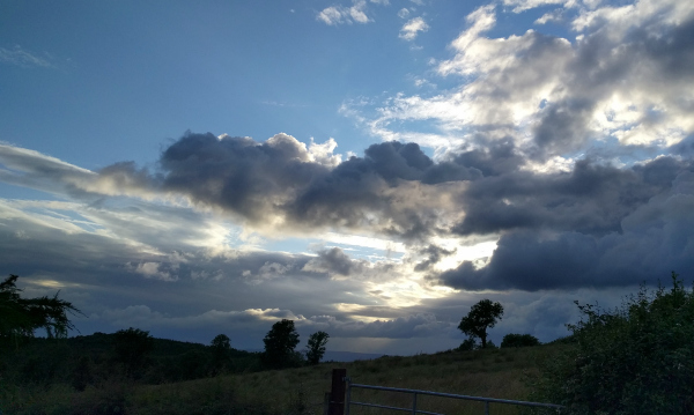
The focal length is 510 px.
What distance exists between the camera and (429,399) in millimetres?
18484

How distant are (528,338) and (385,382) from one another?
52349 millimetres

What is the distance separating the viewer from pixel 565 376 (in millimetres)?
8836

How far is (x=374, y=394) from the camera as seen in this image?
22.5 m

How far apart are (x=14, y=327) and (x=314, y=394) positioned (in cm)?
1607

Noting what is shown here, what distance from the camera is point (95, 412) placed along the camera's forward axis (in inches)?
566

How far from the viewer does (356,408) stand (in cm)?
1681

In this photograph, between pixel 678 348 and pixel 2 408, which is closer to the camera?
pixel 678 348

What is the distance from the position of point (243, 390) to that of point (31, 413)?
5718mm

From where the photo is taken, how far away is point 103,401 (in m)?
14.6

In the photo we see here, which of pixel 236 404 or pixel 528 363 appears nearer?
pixel 236 404

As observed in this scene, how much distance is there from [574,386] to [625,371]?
0.88 metres

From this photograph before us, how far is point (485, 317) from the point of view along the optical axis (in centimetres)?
6294

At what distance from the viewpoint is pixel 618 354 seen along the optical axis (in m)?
7.87

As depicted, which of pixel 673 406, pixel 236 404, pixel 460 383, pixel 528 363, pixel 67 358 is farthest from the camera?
pixel 67 358

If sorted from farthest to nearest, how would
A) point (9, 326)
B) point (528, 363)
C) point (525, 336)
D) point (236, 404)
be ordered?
1. point (525, 336)
2. point (528, 363)
3. point (236, 404)
4. point (9, 326)

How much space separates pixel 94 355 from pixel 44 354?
15.3 m

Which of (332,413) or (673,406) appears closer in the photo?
(673,406)

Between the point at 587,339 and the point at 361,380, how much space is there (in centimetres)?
2146

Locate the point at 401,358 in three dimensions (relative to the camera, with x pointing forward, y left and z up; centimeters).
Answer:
(3822, -412, -1136)

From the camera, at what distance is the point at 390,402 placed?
19.6 m

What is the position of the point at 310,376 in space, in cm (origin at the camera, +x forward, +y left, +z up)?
(3388, 242, -1122)

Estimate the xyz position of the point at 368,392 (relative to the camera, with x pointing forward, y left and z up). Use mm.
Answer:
(23234, -975, -8436)
